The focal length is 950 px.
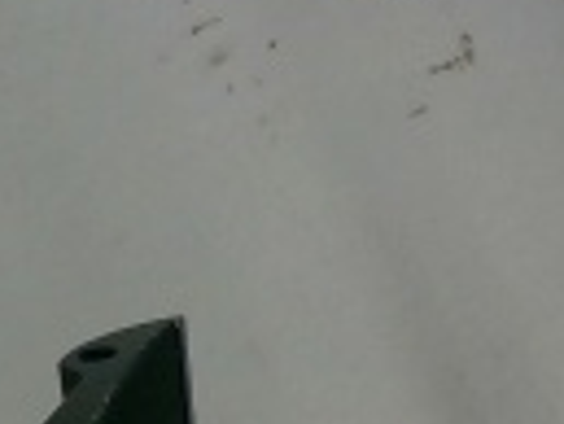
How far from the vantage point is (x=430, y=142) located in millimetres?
255

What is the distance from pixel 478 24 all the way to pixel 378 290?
79 millimetres

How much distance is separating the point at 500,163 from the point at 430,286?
0.038 meters

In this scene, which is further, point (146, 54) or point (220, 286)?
point (146, 54)

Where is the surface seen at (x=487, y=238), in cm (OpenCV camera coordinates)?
(5.4, 0.7, 24.6)

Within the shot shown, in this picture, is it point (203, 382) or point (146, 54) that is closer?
point (203, 382)

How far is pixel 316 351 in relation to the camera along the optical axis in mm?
246

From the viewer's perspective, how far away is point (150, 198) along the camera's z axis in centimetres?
26.5

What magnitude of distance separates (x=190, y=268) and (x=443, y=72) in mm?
86

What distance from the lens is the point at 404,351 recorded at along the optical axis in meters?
0.242

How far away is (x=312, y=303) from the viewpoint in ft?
0.819

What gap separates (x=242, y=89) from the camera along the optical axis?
0.882 feet

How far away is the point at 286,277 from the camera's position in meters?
0.253

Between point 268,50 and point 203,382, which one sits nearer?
point 203,382

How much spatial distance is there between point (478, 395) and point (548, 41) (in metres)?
0.098

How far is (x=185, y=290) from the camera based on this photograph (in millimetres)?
257

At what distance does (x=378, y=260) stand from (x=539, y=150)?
52mm

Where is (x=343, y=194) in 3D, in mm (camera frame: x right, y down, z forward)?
(17, -4, 256)

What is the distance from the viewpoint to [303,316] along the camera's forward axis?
0.817 feet

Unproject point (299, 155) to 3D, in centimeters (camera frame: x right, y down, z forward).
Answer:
(0.6, -1.5, 26.1)

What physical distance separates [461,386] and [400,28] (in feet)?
0.327
